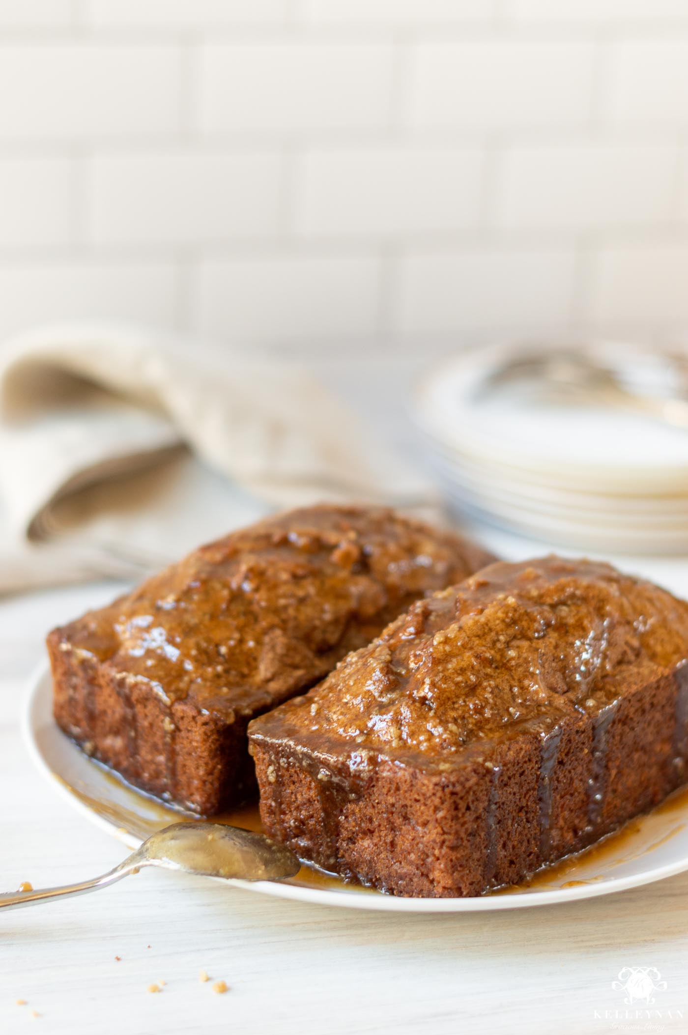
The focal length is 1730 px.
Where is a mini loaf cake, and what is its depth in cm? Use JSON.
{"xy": [237, 643], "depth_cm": 53.7}
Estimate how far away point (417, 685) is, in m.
0.50
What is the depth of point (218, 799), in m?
0.52
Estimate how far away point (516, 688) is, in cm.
50.3
